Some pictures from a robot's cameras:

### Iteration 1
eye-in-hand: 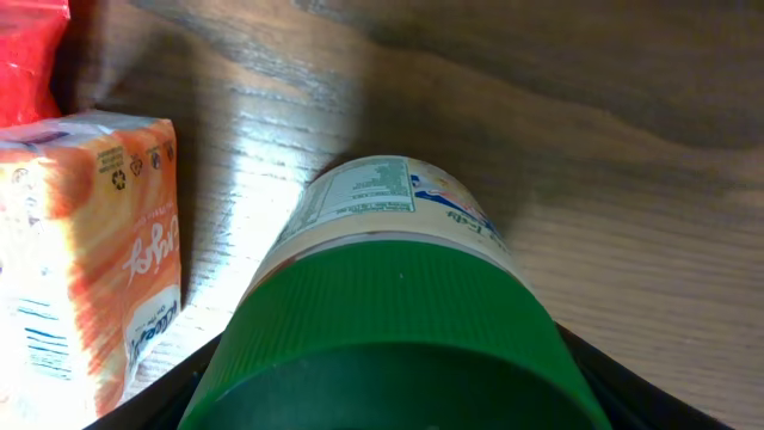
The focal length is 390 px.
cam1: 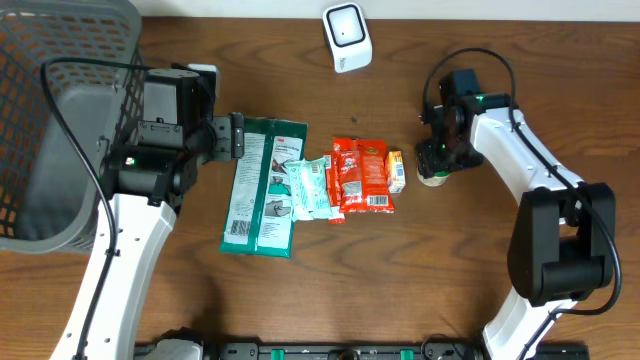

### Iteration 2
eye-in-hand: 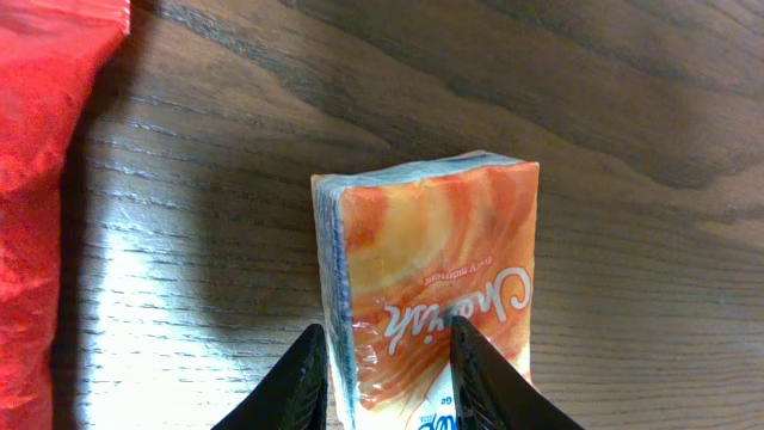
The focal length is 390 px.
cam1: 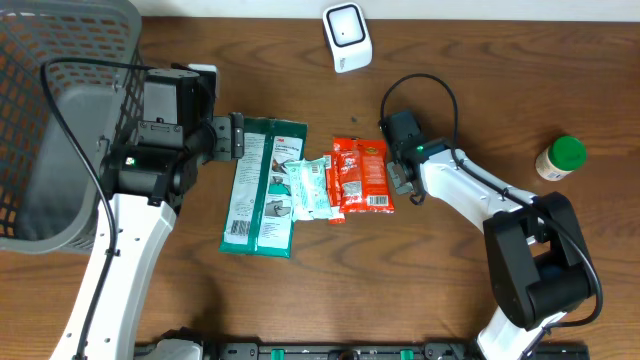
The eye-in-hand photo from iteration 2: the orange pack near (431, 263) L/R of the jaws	Right.
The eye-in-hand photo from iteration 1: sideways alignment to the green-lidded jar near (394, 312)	3 mm right.
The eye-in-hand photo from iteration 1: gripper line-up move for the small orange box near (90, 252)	63 mm left, 28 mm up.
